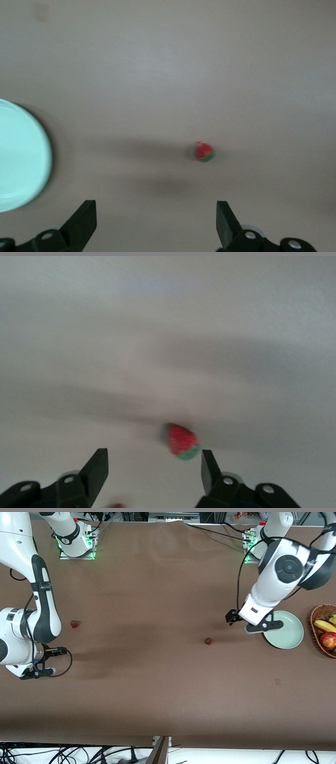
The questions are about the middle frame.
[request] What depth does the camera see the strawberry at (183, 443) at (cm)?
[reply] Around 21.5 cm
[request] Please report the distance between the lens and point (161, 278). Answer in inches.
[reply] Around 7.2 in
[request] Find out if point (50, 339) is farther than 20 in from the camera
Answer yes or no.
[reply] No
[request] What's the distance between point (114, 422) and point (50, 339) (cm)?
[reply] Around 11.0 cm
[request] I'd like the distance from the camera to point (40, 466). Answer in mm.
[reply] Around 255 mm
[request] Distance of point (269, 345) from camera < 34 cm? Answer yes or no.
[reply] Yes
